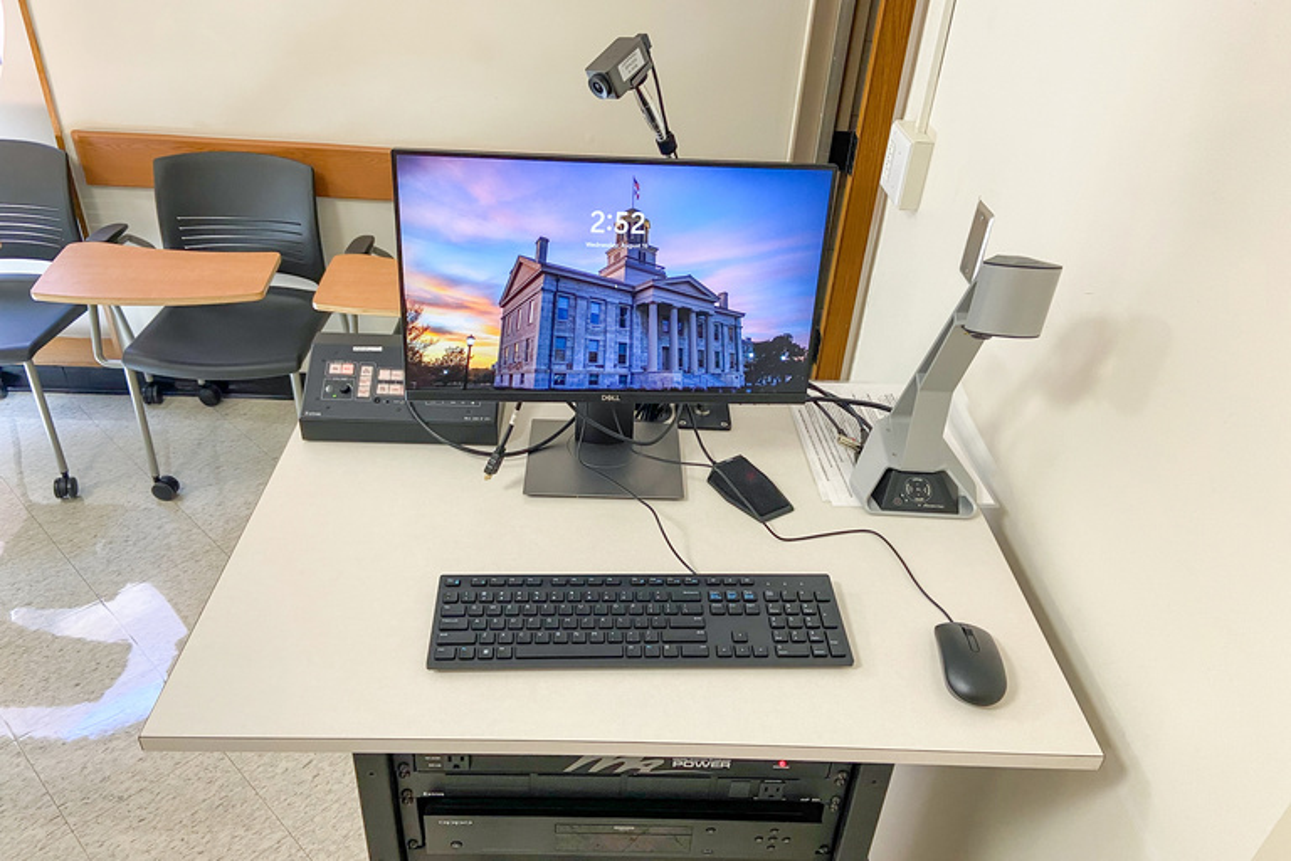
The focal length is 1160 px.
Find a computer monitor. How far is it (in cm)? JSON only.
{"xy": [609, 288], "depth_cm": 134.2}
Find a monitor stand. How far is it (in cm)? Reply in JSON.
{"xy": [604, 458], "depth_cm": 148.1}
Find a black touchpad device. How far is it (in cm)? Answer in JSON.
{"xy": [748, 490], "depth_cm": 143.2}
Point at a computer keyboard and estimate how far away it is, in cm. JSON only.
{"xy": [634, 621], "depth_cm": 123.2}
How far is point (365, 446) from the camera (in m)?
1.490
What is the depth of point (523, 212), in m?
1.294
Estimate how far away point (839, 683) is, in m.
1.197
